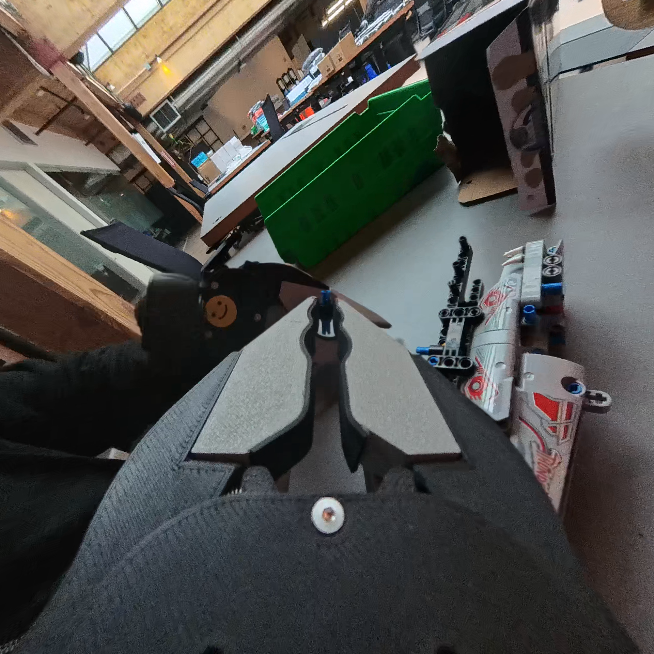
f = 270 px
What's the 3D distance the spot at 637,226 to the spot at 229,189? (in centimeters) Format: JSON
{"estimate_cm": 141.5}
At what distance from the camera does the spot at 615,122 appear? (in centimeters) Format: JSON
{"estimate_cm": 26.3}
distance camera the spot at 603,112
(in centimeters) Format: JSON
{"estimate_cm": 28.3}
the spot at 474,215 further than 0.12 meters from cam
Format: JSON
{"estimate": true}
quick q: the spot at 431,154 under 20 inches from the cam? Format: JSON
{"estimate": true}
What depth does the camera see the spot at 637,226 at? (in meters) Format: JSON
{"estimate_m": 0.189}
